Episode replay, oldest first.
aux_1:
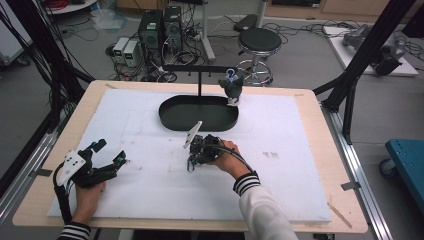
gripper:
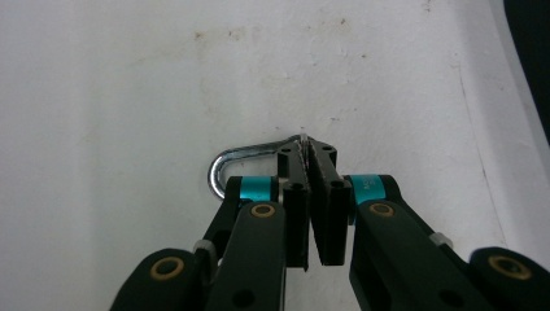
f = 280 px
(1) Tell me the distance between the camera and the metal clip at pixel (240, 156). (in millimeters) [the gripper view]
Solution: 121
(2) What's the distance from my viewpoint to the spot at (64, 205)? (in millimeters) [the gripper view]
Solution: 116
